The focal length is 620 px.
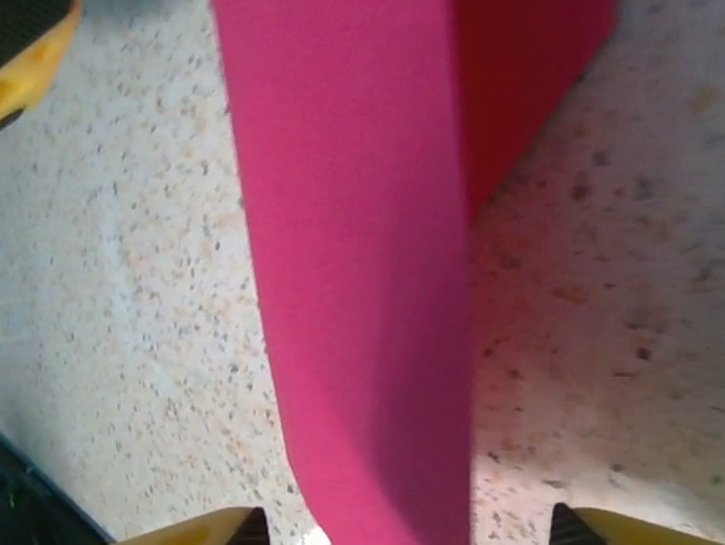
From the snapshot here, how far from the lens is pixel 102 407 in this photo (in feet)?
0.922

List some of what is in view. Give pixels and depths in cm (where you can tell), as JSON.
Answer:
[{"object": "counter", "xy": [714, 318], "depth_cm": 8.4}, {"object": "sheet", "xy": [353, 274]}]

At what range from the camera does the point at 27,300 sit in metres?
0.320

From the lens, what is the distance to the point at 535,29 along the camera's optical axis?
3.49 inches

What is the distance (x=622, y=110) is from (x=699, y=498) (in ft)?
0.200

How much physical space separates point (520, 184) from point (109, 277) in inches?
7.19

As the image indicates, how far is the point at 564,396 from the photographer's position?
105 millimetres

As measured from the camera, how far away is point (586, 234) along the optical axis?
96mm

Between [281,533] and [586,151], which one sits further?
[281,533]

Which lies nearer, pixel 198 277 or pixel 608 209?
pixel 608 209

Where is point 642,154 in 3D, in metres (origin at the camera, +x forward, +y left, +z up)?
(0.087, -0.040, 0.017)

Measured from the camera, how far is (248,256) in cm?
16.6

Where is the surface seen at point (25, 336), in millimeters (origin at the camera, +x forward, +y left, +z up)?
(341, 182, -35)

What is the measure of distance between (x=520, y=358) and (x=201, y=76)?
10.8 cm

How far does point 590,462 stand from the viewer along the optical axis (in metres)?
0.104

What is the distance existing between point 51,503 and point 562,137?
1.295 ft

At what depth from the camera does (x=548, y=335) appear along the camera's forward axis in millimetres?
105

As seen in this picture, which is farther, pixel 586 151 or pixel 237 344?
pixel 237 344
